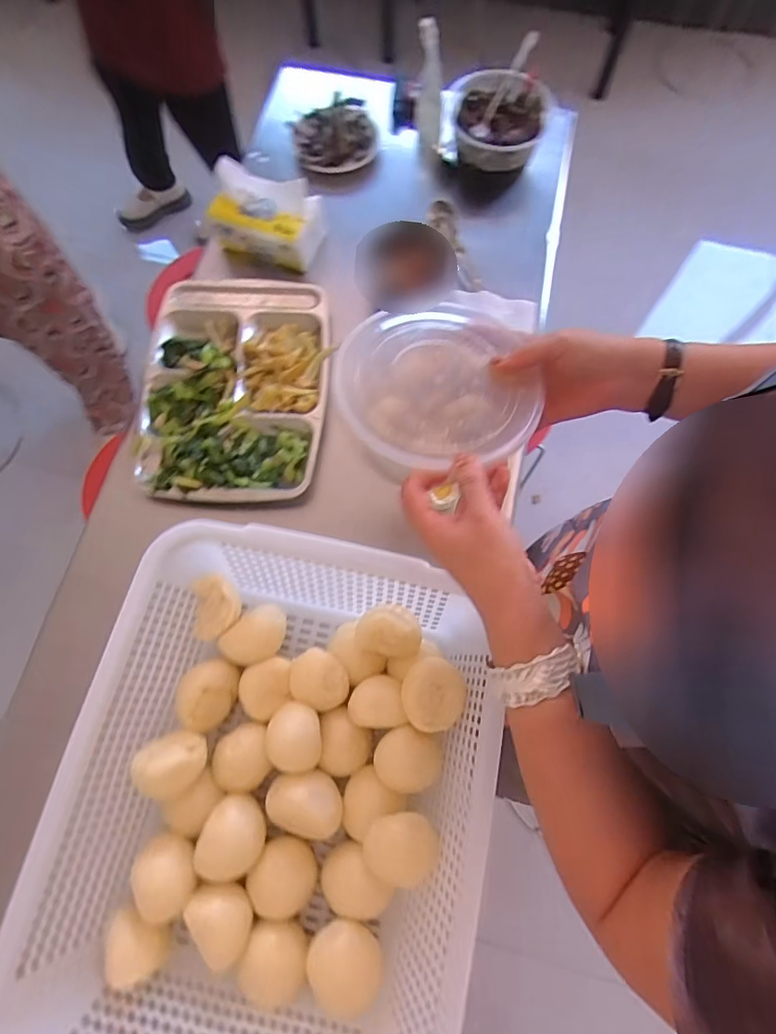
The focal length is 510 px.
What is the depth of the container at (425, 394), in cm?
41.7
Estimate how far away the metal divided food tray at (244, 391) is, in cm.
69.9
